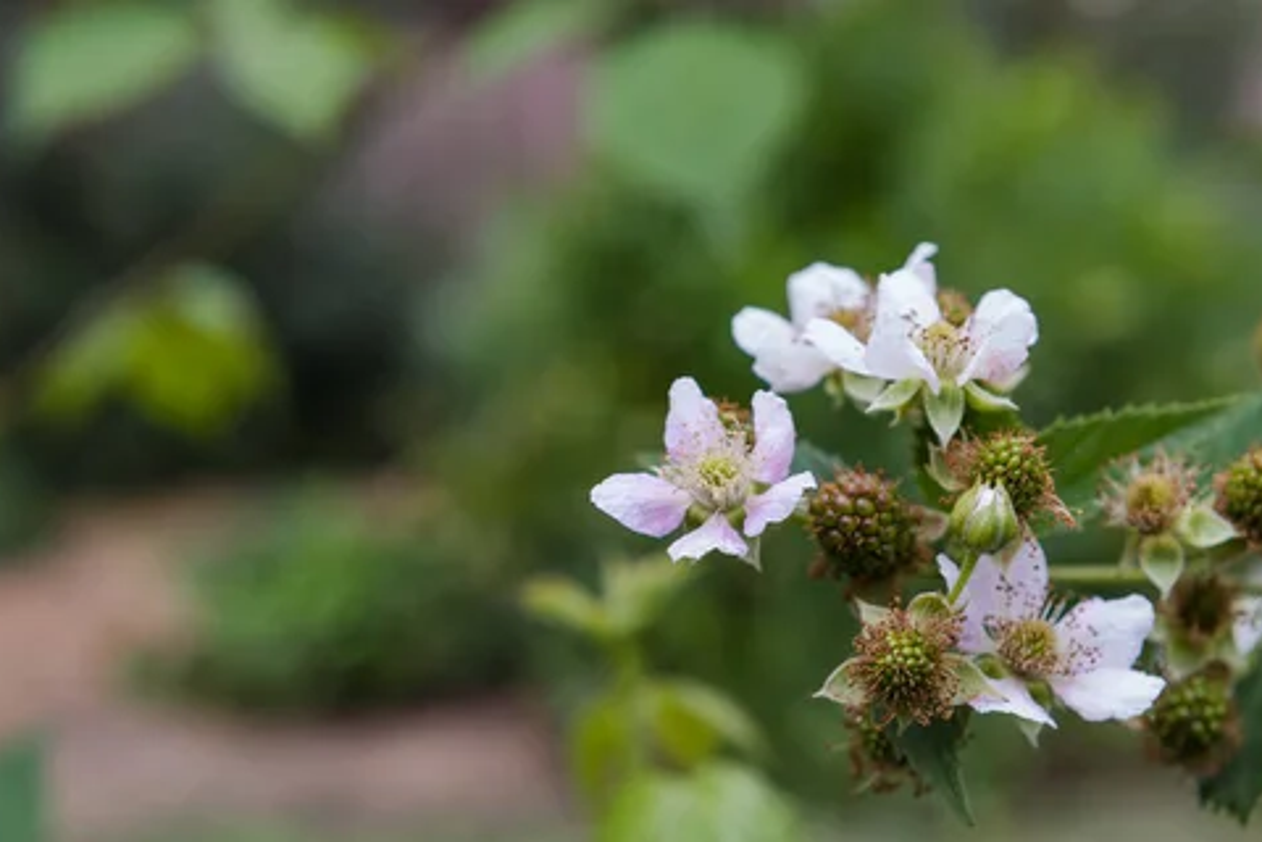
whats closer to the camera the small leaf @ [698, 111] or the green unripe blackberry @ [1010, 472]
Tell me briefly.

Looks like the green unripe blackberry.

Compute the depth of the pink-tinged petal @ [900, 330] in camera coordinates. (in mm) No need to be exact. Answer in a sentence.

It's roughly 321 millimetres from the lens.

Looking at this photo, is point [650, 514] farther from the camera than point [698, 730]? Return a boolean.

false

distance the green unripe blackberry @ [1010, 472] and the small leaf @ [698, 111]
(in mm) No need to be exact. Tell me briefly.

Roughly 281 millimetres in a straight line.

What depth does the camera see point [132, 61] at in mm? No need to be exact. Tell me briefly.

Somewhere near 620 millimetres.

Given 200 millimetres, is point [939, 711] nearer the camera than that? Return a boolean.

false

